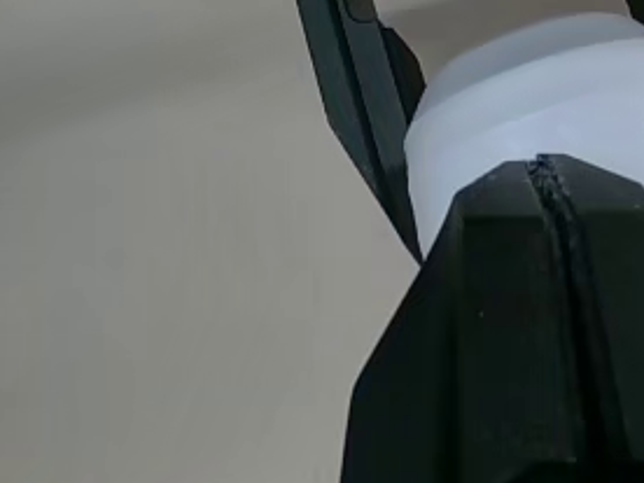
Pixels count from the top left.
How far off is the spot at pixel (362,442) from whoever took this picture?
0.064 metres.
How far off is the spot at pixel (122,229) from whoever took this picture?
0.233 metres.
How far off is the spot at pixel (332,45) from whoever took this picture?
0.139 metres.
How far off is the spot at pixel (351,73) from whoever took this picture?
0.139 metres.
How far off is the spot at pixel (579,397) from whoever took this picture?
0.061 metres.
How far off is the spot at pixel (556,213) from whoever took this picture?
0.075 metres.
